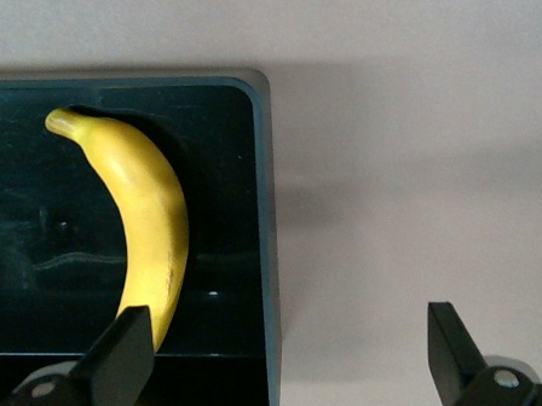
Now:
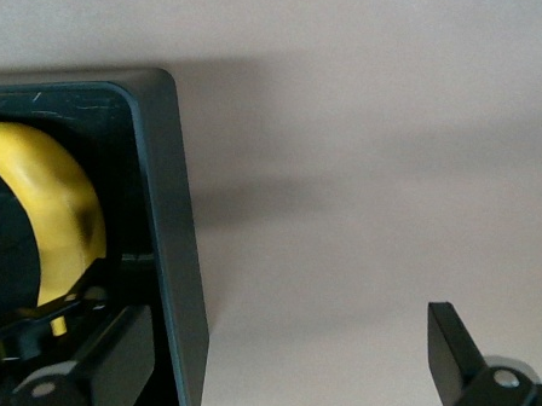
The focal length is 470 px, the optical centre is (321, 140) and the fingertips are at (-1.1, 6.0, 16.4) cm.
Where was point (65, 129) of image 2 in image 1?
[156, 128]
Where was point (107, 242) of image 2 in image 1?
[189, 242]
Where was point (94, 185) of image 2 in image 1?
[182, 185]
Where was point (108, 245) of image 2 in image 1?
[189, 245]
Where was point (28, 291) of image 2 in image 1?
[109, 288]
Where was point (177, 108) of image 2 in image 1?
[270, 109]
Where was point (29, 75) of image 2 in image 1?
[131, 71]
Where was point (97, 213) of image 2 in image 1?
[184, 212]
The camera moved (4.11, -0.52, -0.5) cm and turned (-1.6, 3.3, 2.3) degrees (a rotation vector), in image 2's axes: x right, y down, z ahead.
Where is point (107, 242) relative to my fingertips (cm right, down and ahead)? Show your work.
In image 1: (189, 242)
Lens distortion: small
Corrected for the turn = (189, 242) rotated by (1.6, -3.3, -2.3) degrees = (164, 236)
Parallax in x = 164 − 107 = 57 px
Pixels from centre = 164 − 321 = -157 px
Depth = (focal length × move right − pixels from centre × move ahead) ÷ parallax = (470 × 4.11 − (-157) × (-0.5)) ÷ 57 = (1931.7 − 78.5) ÷ 57 = 1853.2 ÷ 57 = 32.5 cm
Right of the camera = (x − centre x) × depth ÷ focal length = (107 − 321) × 32.5 ÷ 470 = -14.8 cm
Down from the camera = (y − centre y) × depth ÷ focal length = (242 − 140) × 32.5 ÷ 470 = 7.1 cm
Offset = (right, down, depth) − fingertips = (-14.8, 7.1, 32.5) − (-1.1, 6.0, 16.4) = (-13.7, 1.1, 16.1) cm
Would the fingertips close on that exact spot? no
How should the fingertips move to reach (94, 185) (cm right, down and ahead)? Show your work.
In image 1: (182, 185)
Lens distortion: small
Corrected for the turn = (182, 185) rotated by (1.6, -3.3, -2.3) degrees = (154, 179)
Parallax in x = 154 − 94 = 60 px
Pixels from centre = 154 − 321 = -167 px
Depth = (focal length × move right − pixels from centre × move ahead) ÷ parallax = (470 × 4.11 − (-167) × (-0.5)) ÷ 60 = (1931.7 − 83.5) ÷ 60 = 1848.2 ÷ 60 = 30.8 cm
Right of the camera = (x − centre x) × depth ÷ focal length = (94 − 321) × 30.8 ÷ 470 = -14.9 cm
Down from the camera = (y − centre y) × depth ÷ focal length = (185 − 140) × 30.8 ÷ 470 = 2.9 cm
Offset = (right, down, depth) − fingertips = (-14.9, 2.9, 30.8) − (-1.1, 6.0, 16.4) = (-13.8, -3.1, 14.4) cm
Would the fingertips close on that exact spot? no
